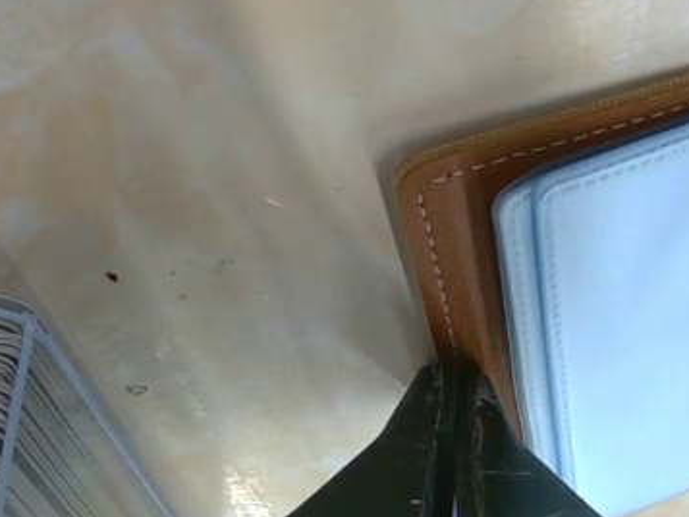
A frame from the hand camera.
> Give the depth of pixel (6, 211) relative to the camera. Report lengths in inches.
approximately 4.6in
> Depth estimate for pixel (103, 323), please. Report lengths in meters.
approximately 0.130m
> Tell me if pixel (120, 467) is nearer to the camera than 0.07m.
no
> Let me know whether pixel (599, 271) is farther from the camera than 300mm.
no
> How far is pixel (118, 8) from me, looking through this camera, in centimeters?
approximately 10.1cm
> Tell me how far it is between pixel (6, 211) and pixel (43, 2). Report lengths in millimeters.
approximately 30mm
